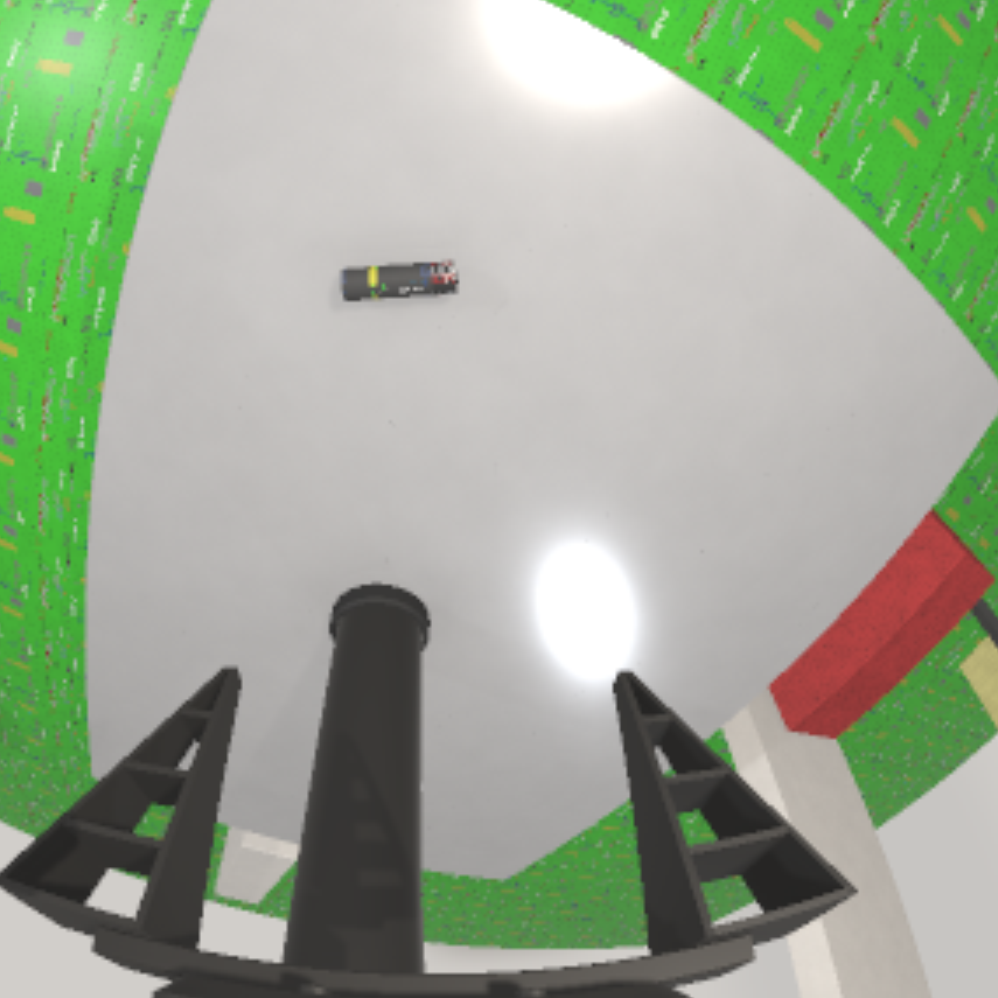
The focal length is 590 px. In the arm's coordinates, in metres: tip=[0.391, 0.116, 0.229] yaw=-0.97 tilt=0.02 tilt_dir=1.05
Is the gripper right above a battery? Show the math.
Battery: at (397, 281)
Going straight down, the gripper lands at: (434, 326)
Gap right in the picture ≈ -0.023 m
Gap up in the picture ≈ 0.035 m
Picture right, in the arm's axes = (cos(yaw), sin(yaw)) = (cos(-0.97), sin(-0.97)) = (0.565, -0.825)
Picture up, in the arm's axes = (-sin(yaw), cos(yaw)) = (0.825, 0.565)
Move = gap right · picture right + gap up · picture up = -0.023 · (0.565, -0.825) + 0.035 · (0.825, 0.565) = (0.016, 0.039) m
Target = tip + move = (0.391, 0.116) + (0.016, 0.039) = (0.407, 0.155) m
Length of the move = √(0.016² + 0.039²) = 0.042 m
Lined up (within 0.02 m)? 0.042 ≥ 0.02, so no
